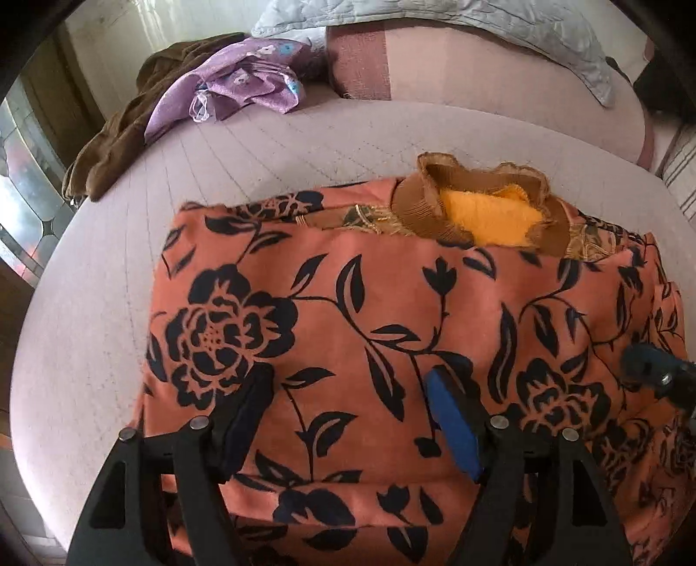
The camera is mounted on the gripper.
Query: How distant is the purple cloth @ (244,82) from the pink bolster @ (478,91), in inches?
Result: 14.3 in
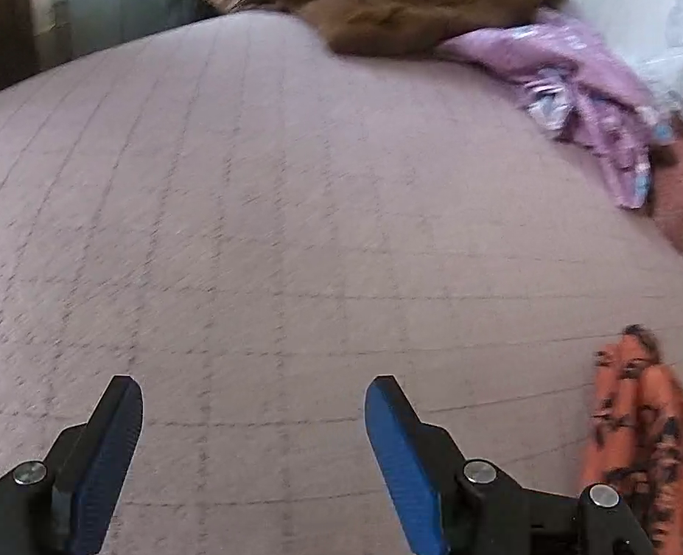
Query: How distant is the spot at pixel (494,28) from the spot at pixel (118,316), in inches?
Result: 20.0 in
